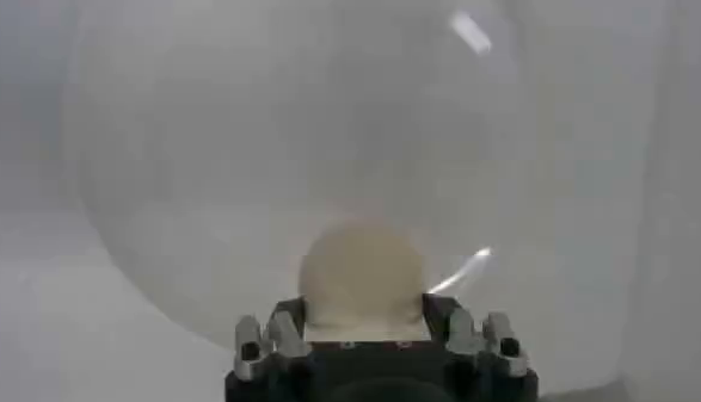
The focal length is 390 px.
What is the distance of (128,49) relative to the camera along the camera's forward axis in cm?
23.7

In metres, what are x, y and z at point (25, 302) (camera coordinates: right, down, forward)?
(-0.216, 0.067, 0.252)

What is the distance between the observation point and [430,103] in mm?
296

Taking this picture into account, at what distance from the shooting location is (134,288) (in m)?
0.253

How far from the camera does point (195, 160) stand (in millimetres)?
263

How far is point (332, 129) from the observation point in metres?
0.284

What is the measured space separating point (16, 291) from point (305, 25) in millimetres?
261

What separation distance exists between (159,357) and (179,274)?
66 millimetres

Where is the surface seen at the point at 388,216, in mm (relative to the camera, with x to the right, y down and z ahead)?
(29, 12, 301)

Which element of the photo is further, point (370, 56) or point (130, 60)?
point (370, 56)

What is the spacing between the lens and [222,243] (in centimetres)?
27.4

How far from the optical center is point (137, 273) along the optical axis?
0.254m

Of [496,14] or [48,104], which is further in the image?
[496,14]

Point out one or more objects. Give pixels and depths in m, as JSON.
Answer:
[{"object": "white plate", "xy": [178, 167], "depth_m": 0.261}]

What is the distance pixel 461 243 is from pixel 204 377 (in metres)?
0.225

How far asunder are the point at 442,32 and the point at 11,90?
0.285 m

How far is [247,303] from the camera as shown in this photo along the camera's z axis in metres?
0.280

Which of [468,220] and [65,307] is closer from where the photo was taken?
[65,307]
